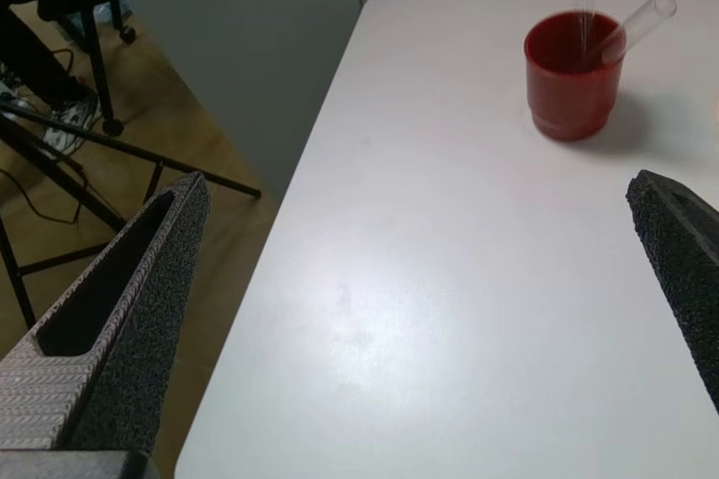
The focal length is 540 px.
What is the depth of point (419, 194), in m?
0.516
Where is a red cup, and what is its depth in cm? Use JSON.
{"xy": [573, 88], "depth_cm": 44.1}
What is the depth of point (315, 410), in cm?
42.9
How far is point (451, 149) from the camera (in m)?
0.536
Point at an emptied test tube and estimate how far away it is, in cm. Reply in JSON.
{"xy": [655, 13], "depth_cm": 40.2}
